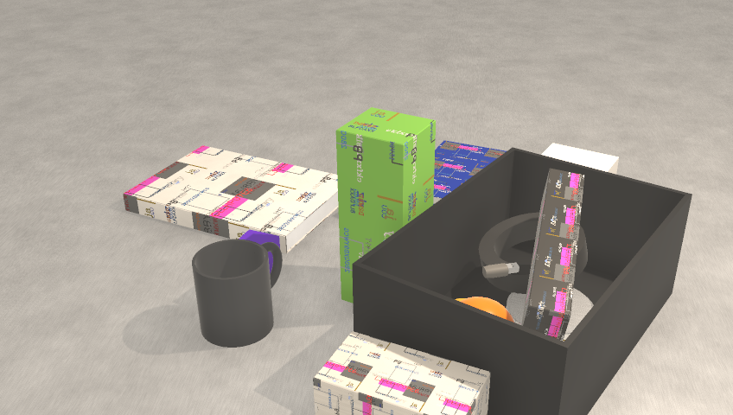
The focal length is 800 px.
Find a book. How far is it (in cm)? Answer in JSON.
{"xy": [237, 195], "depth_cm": 102.1}
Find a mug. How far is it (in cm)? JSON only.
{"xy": [236, 298], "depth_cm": 76.4}
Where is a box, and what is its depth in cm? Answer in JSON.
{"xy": [380, 181], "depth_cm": 76.4}
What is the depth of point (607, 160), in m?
1.032
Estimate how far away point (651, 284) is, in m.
0.767
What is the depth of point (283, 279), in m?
0.895
